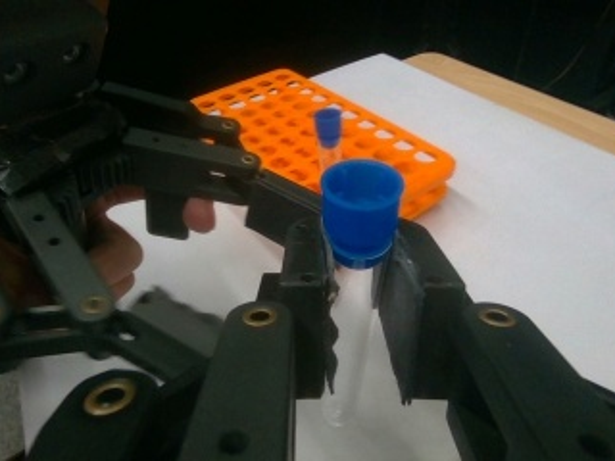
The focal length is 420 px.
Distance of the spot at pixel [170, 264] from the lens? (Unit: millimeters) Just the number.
322
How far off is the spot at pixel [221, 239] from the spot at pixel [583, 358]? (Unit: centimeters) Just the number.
25.9
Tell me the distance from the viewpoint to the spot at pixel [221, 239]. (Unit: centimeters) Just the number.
33.8
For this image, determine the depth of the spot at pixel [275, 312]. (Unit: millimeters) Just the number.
69
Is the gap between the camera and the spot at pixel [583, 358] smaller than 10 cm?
no
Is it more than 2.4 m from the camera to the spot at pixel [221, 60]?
no
